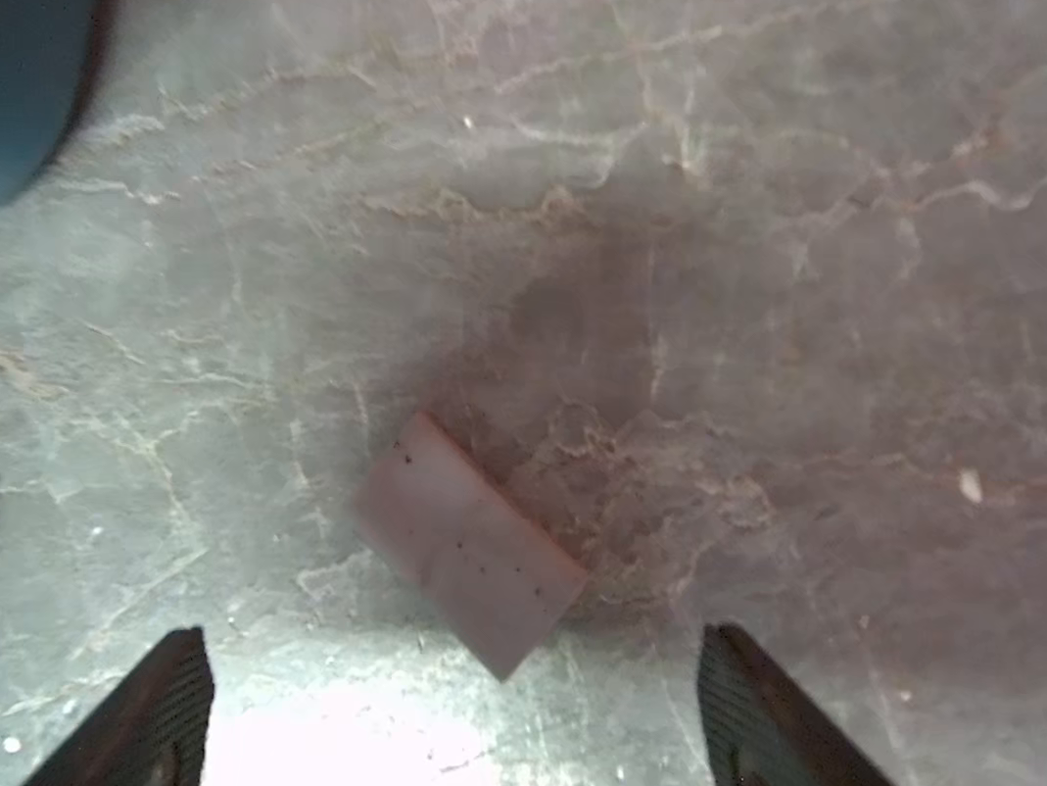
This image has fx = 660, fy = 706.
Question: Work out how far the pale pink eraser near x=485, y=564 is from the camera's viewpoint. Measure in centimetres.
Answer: Around 13.5cm

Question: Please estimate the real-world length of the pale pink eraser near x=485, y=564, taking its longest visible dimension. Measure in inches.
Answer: Around 1.9in

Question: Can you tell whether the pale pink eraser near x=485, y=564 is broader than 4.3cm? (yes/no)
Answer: No

